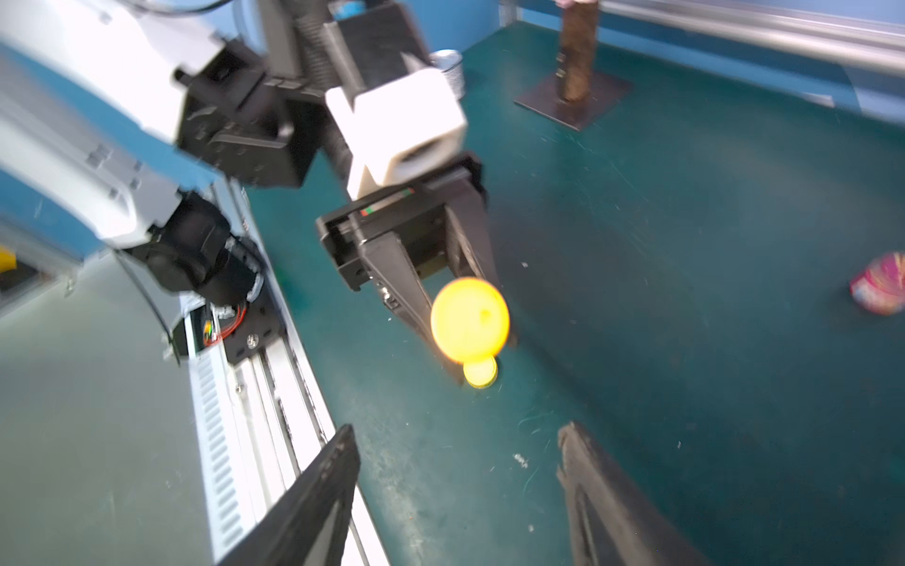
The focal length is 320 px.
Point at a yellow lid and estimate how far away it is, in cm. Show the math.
Location: (469, 313)
Edges: (431, 324), (508, 315)
Apparent span = sqrt((508 - 431)^2 + (324 - 315)^2) = 78 px
Actual span: about 3.4 cm
Distance = focal length * actual span / apparent span = 320 * 3.4 / 78 = 13.9 cm
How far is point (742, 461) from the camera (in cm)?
24.6
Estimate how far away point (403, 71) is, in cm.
10.2
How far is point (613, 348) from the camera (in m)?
0.311
